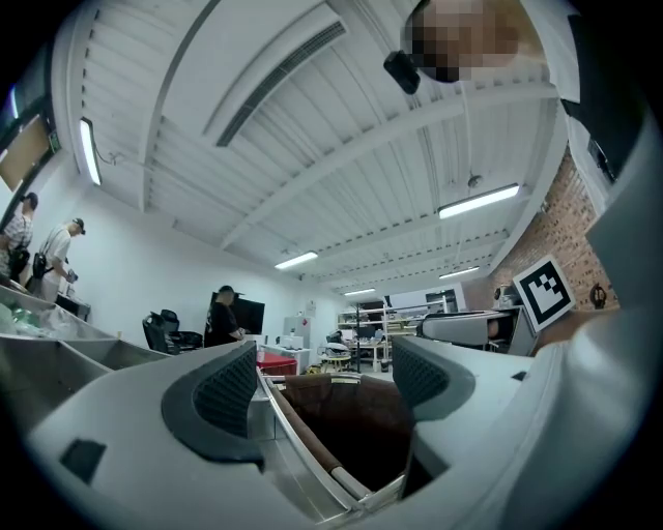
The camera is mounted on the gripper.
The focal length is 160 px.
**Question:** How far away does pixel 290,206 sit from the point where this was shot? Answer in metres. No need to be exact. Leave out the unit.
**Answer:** 2.3

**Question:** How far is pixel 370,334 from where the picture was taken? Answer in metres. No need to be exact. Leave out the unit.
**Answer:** 4.7

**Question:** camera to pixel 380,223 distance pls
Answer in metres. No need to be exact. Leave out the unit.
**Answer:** 2.7

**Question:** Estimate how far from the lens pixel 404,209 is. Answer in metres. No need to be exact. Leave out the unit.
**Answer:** 2.3

